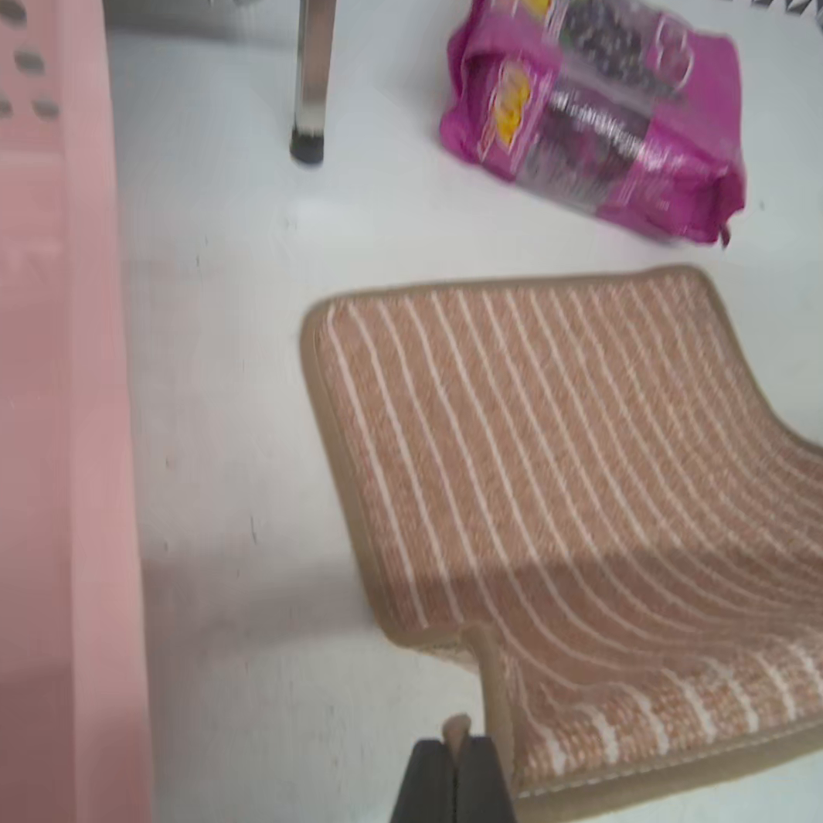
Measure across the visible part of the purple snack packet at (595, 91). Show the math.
Real size ≈ 16.6 cm
Edges: (453, 35), (740, 150)
Size in the image = sqrt((740 - 453)^2 + (150 - 35)^2) = 309 px
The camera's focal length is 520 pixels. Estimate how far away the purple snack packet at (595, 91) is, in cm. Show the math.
Distance = focal length * real size / size in the image = 520 * 16.6 / 309 = 27.9 cm
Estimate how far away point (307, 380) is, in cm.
22.2
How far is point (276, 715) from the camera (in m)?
0.173
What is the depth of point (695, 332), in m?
0.304
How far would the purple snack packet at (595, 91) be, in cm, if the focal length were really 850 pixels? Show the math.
Distance = focal length * real size / size in the image = 850 * 16.6 / 309 = 45.7 cm
